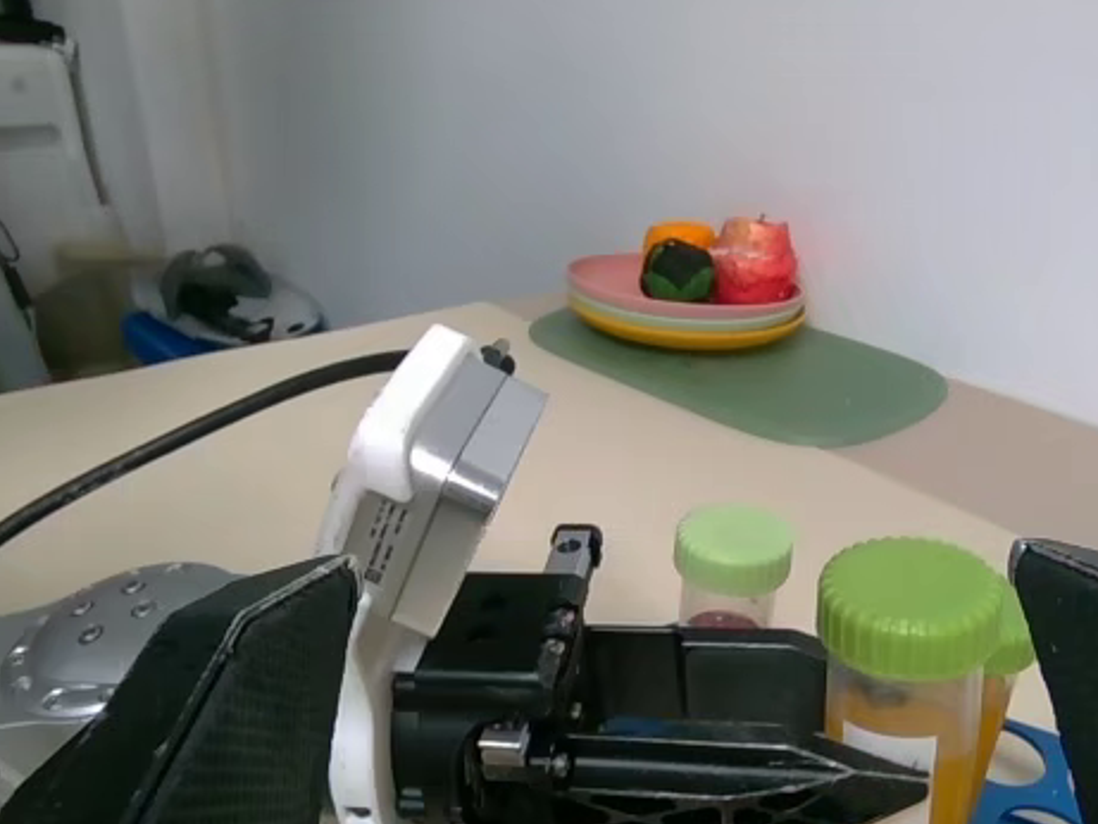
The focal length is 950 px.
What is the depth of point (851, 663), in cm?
18.1
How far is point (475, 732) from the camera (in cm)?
18.9
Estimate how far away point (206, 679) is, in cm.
6.9
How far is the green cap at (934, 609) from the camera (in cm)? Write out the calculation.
Physical span ≈ 3.4 cm
Endpoints: (818, 609), (1001, 609)
Apparent span = 1001 - 818 = 183 px
Depth = focal length * physical span / apparent span = 950 * 3.4 / 183 = 17.7 cm
